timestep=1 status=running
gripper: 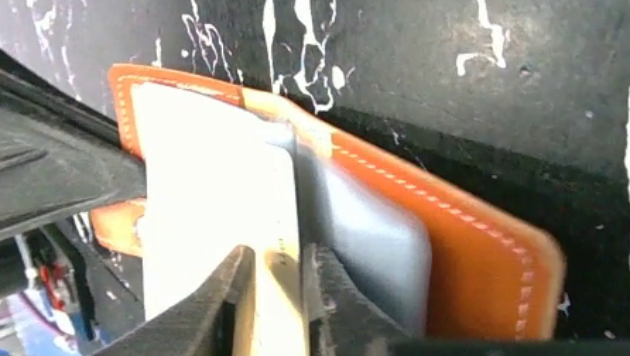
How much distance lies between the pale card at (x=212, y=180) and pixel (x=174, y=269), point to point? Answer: 47 mm
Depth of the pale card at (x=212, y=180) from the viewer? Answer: 171 mm
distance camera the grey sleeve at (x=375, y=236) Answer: 129 mm
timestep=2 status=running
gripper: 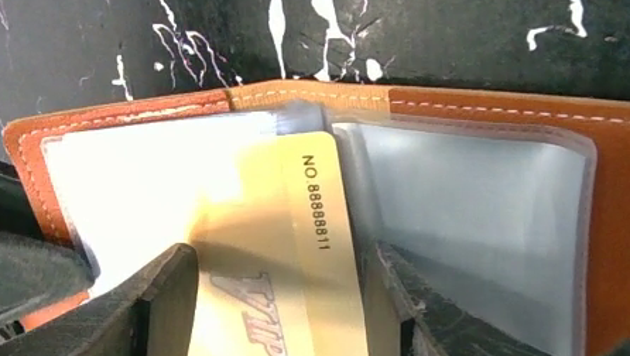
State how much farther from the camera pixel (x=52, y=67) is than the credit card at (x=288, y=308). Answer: 55 mm
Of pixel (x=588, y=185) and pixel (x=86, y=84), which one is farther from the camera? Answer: Pixel (x=86, y=84)
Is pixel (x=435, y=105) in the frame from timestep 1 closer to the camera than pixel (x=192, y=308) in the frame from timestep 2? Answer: Yes
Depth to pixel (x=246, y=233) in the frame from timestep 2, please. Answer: 148 mm
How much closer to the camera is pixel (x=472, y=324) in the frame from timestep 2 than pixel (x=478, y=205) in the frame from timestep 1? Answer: 21 mm
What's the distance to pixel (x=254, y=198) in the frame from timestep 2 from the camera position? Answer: 144 mm
